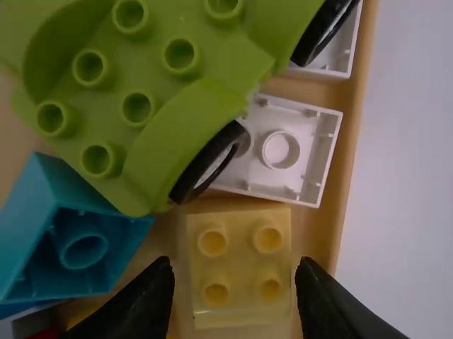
Query: From this photo, how wide is the pale-yellow plastic block? Roughly is fine.
Result: 0.03 meters
